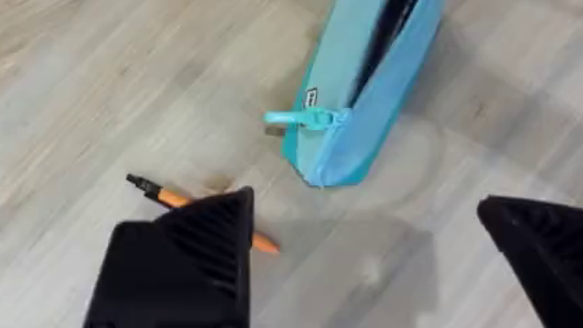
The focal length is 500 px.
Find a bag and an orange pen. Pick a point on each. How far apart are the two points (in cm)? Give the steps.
Bag: pixel (385, 17), depth ~ 38.1 cm
Orange pen: pixel (157, 193), depth ~ 43.3 cm
Difference in the image plane ~ 22.8 cm
Depth difference = 43.3 - 38.1 = 5.2 cm
Straight-line distance = sqrt(difference in the image plane**2 + depth difference**2) = sqrt(22.8**2 + 5.2**2) = 23.4 cm
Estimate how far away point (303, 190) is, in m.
0.44
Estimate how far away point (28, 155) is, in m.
0.45
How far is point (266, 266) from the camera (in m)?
0.43
